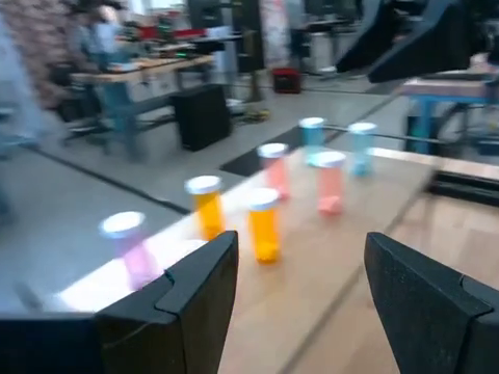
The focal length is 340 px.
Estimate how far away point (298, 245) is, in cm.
30.6
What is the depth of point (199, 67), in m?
3.67
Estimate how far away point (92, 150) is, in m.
3.72
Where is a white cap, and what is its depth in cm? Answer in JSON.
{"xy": [262, 201], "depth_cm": 26.2}
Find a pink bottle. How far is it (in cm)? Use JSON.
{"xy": [330, 159], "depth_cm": 32.9}
